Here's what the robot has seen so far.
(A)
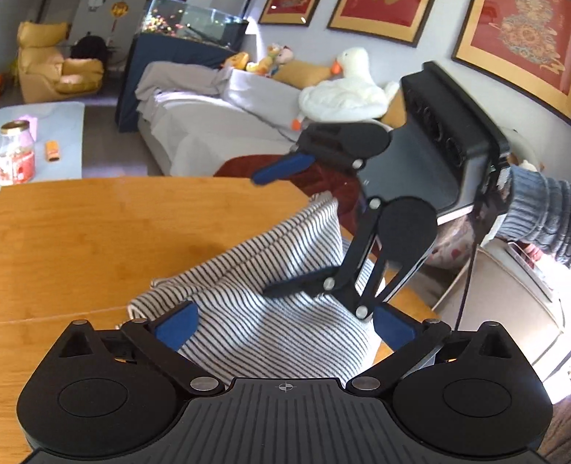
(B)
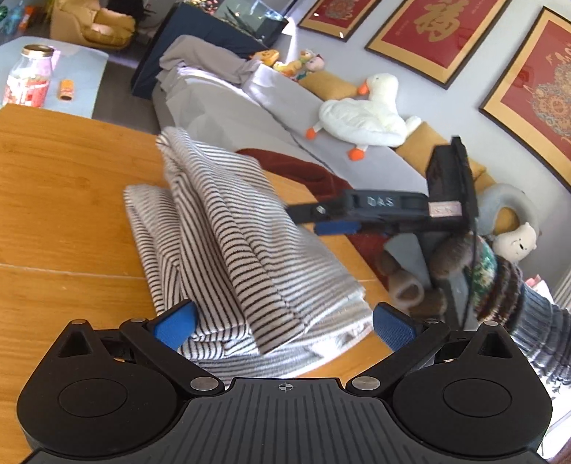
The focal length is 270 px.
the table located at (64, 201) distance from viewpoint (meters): 0.18
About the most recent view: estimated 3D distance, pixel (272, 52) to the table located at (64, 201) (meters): 2.42
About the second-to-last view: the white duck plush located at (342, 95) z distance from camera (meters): 1.21
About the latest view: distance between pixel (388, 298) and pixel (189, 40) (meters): 2.18
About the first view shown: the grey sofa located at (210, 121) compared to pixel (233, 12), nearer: grey sofa located at (210, 121)
